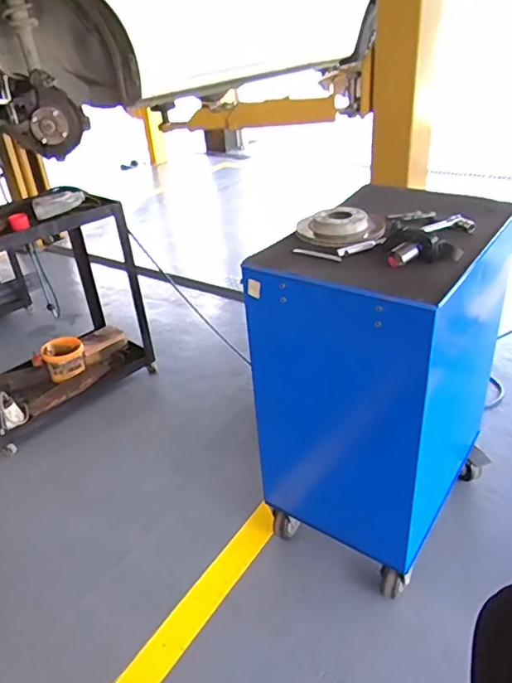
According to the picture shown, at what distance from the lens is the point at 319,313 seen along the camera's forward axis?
3.778 ft

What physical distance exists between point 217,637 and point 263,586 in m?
0.19

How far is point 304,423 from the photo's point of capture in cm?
137.1

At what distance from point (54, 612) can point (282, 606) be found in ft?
2.57

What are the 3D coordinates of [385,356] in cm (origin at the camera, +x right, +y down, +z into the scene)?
(28.2, 3.2, 113.2)

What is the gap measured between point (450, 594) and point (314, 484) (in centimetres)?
61.4

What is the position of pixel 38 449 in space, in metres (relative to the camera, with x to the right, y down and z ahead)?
(-0.896, 0.445, 2.143)

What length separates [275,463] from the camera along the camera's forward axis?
1483 mm

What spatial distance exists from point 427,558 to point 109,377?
5.147 ft

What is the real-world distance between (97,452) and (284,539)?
2.835 feet

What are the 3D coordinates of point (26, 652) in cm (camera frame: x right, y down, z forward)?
(-71.2, 96.7, 161.7)

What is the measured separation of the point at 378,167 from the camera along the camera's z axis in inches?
94.73

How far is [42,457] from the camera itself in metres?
2.12

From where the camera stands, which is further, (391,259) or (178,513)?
(178,513)

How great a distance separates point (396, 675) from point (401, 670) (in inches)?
0.64

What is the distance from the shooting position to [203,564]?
5.636ft

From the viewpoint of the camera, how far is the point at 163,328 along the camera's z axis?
2.93 meters

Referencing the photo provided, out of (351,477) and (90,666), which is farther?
(90,666)

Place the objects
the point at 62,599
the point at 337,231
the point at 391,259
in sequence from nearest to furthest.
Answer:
the point at 391,259, the point at 337,231, the point at 62,599

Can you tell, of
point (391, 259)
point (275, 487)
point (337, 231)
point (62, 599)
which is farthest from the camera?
point (62, 599)

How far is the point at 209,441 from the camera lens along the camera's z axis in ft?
6.85

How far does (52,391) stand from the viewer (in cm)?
237.7

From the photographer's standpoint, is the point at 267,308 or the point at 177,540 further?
the point at 177,540
